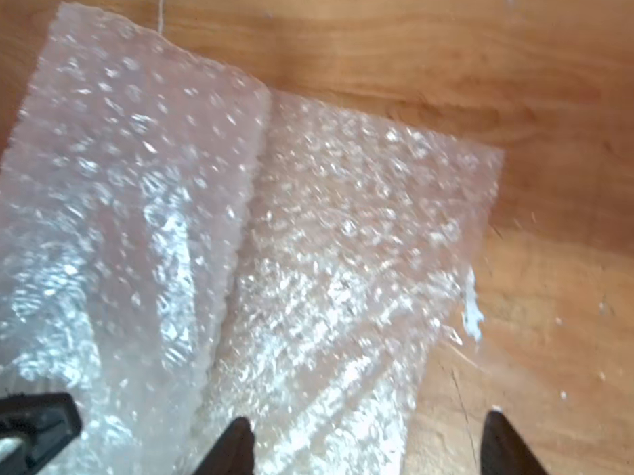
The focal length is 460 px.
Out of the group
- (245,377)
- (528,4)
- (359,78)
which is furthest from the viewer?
(245,377)

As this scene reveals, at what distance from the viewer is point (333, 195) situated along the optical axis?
198mm

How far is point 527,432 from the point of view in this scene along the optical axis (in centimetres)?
17.5

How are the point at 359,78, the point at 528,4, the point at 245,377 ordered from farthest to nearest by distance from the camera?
the point at 245,377
the point at 359,78
the point at 528,4

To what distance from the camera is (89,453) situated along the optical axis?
0.185 metres

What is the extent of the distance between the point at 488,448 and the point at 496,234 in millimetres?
97

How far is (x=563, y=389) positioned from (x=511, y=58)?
120 millimetres

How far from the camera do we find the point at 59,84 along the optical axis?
17.3cm

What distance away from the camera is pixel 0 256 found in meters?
0.176

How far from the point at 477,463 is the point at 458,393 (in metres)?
0.026

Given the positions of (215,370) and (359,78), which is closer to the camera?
(359,78)

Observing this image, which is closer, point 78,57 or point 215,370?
point 78,57

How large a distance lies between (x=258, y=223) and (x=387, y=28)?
0.099m

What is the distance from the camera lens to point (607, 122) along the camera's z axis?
0.155 metres

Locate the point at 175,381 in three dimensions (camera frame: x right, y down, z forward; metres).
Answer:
(-0.054, 0.051, 0.195)

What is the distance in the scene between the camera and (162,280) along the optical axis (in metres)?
0.185

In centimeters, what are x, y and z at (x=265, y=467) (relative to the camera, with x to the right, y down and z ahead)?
(-2.1, 9.3, 21.8)

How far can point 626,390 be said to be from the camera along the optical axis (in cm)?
16.1

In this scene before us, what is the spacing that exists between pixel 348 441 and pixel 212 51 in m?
0.175

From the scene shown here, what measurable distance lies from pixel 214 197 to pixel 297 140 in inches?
1.75

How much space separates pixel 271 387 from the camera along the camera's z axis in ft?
0.704

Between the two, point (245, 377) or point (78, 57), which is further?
point (245, 377)

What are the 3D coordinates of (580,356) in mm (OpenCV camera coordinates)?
(99, 41, 166)
